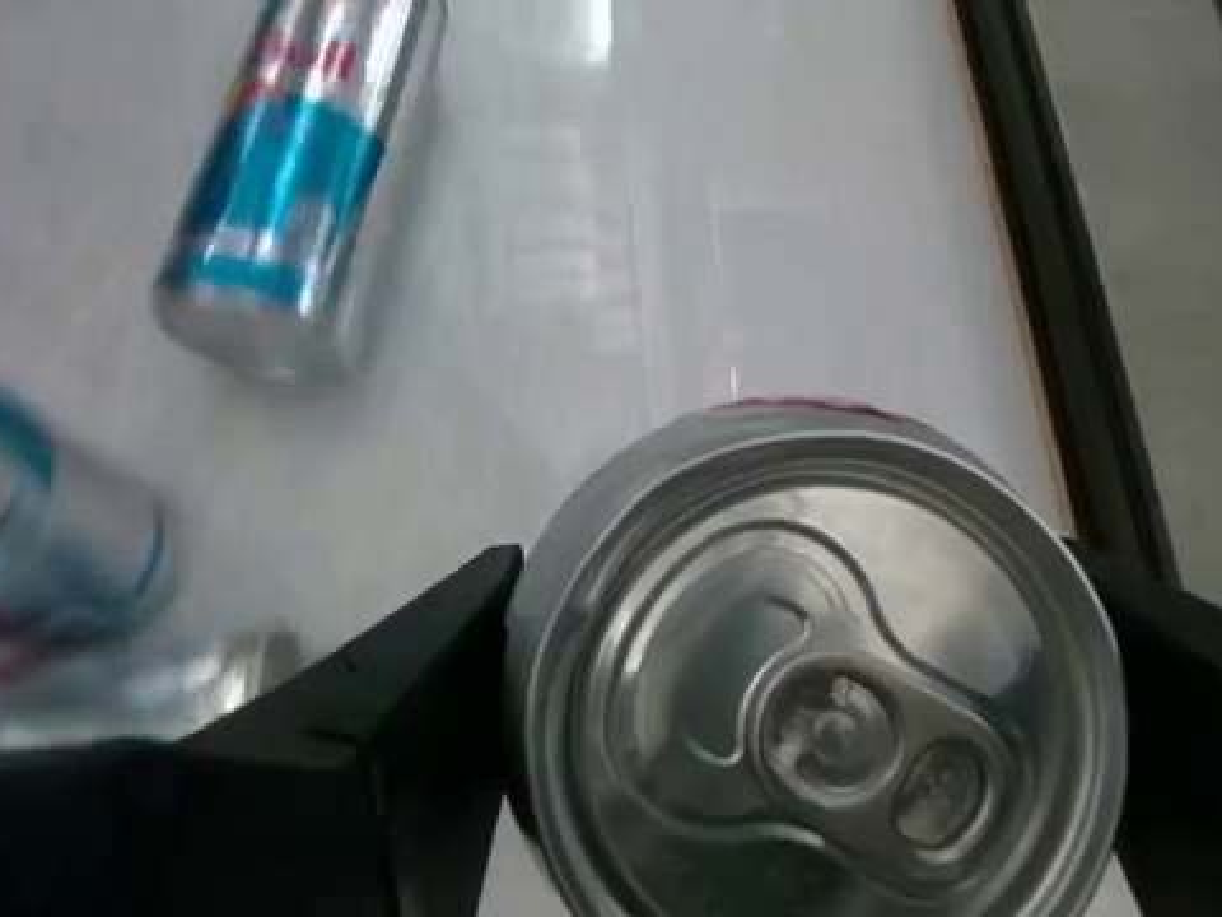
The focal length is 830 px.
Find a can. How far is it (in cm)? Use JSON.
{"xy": [818, 668], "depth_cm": 8.0}
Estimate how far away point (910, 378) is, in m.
0.29
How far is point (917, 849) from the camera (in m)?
0.08
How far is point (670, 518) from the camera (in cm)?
8.1
